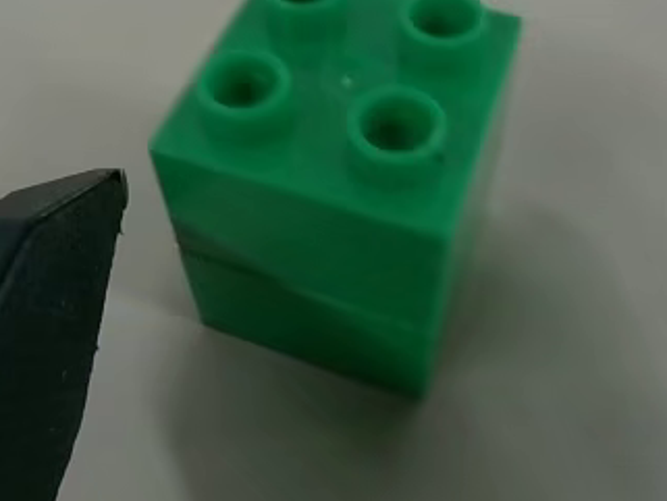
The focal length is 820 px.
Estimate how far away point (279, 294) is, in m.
0.102
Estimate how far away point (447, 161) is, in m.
0.089
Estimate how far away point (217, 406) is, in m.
0.108
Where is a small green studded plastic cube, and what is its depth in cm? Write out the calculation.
Position in the image: (343, 161)
Opposite edges: (164, 121), (465, 201)
Span in the image = sqrt((465 - 164)**2 + (201 - 121)**2) = 311 px
Actual span ~ 3.6 cm
Distance from the camera = focal length * actual span / span in the image = 820 * 3.6 / 311 = 9.5 cm
